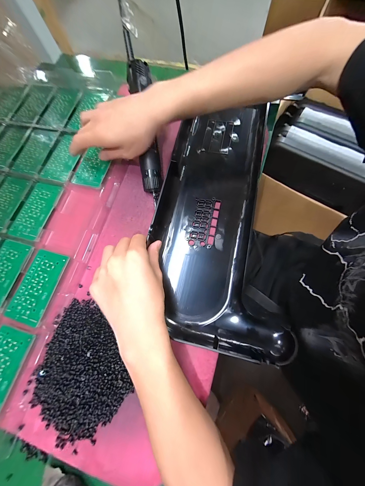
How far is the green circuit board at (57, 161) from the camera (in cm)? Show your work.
Edge pixels: (71, 135), (45, 178)
True size ≈ 9.7 cm
Size in pixels = √((71 - 45)² + (178 - 135)²) = 50 px
Focal length ≈ 180 px
Distance from the camera = focal length × true size / size in pixels = 180 × 9.7 / 50 = 34.9 cm
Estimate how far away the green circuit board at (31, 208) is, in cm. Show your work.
Edge pixels: (51, 184), (20, 238)
True size ≈ 10.9 cm
Size in pixels = √((51 - 20)² + (238 - 184)²) = 62 px
Distance from the camera = focal length × true size / size in pixels = 180 × 10.9 / 62 = 31.6 cm
